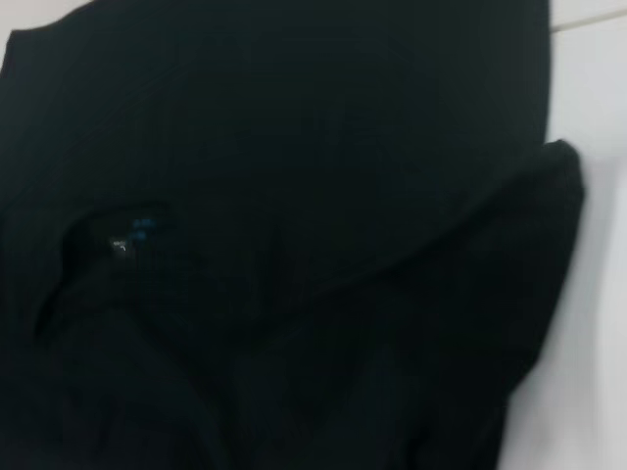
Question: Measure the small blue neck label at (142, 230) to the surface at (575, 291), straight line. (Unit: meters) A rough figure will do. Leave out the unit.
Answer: 0.27

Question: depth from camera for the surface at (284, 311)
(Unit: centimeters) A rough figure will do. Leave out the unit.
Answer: 31

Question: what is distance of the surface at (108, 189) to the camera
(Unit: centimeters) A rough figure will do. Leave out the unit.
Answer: 43

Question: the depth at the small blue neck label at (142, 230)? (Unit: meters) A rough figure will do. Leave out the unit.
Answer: 0.39

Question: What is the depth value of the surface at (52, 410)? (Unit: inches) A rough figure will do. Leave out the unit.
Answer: 14

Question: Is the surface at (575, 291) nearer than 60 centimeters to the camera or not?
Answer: Yes

